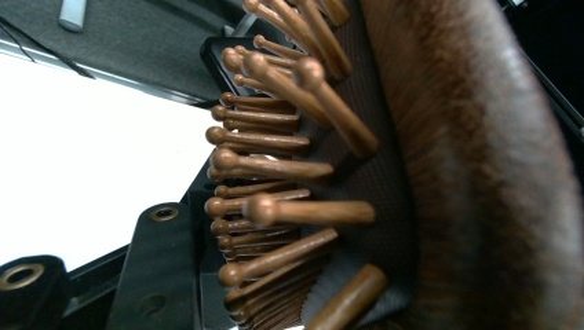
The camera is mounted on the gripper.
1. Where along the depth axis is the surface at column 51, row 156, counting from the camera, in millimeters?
Approximately 272 millimeters
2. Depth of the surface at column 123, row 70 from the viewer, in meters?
Approximately 1.216 meters
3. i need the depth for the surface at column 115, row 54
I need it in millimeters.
Approximately 1227 millimeters
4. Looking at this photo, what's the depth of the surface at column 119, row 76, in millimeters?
Approximately 1191 millimeters
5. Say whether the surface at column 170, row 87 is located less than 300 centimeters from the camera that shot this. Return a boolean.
True
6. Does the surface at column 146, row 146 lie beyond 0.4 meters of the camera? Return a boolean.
False
